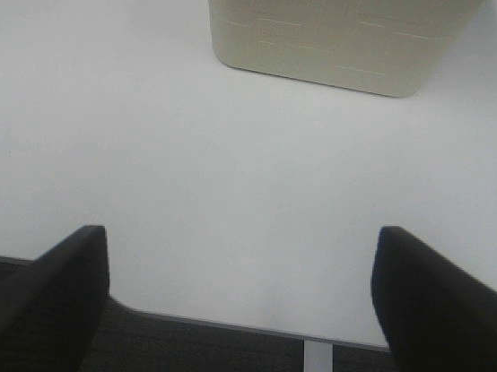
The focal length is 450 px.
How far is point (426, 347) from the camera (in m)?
0.09
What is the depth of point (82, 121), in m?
0.43
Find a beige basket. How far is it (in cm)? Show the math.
Pixel: (358, 15)
Endpoints: (211, 19), (468, 19)
Apparent size = 468 − 211 = 257 px
Physical size ≈ 22.5 cm
Depth = focal length × physical size ÷ apparent size = 450 × 22.5 ÷ 257 = 39.4 cm
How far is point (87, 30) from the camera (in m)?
0.51
